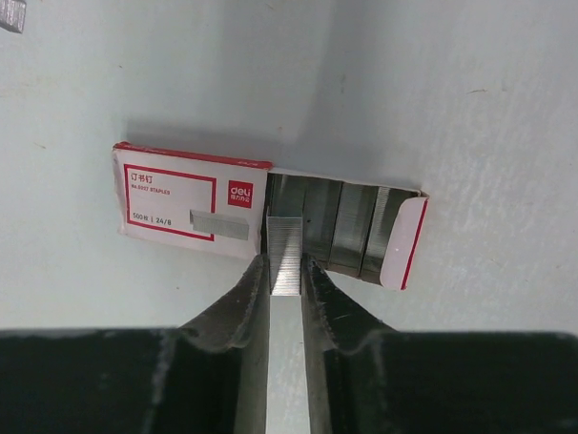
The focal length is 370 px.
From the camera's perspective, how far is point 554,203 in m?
0.128

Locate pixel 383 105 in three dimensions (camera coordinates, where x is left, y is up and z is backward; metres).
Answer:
(-0.034, 0.040, -0.133)

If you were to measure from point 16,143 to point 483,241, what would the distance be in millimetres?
212

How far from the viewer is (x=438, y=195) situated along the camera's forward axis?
13.7 cm

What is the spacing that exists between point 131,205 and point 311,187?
3.10 inches

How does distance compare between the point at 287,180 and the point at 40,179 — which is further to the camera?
the point at 40,179

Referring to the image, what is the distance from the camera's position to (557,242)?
131 millimetres

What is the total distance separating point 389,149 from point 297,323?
0.281 ft

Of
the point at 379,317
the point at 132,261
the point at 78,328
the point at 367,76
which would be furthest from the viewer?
the point at 78,328

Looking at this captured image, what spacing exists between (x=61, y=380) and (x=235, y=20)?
0.447ft

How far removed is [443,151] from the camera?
13.2cm

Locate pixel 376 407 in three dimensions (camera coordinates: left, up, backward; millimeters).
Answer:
(-9, -19, -37)

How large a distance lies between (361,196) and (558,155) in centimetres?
6.7

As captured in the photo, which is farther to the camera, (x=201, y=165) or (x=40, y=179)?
(x=40, y=179)

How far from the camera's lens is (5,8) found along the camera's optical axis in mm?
159

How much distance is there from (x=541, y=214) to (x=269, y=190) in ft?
0.320

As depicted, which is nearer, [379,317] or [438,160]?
[438,160]

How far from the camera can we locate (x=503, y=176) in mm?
130

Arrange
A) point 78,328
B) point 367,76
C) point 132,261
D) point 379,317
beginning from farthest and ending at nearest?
1. point 78,328
2. point 132,261
3. point 379,317
4. point 367,76

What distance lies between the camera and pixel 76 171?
6.84 inches

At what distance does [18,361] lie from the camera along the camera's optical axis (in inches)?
1.29

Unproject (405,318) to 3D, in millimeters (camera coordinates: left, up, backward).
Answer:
(-48, -42, -153)

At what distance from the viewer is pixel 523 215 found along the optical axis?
132mm
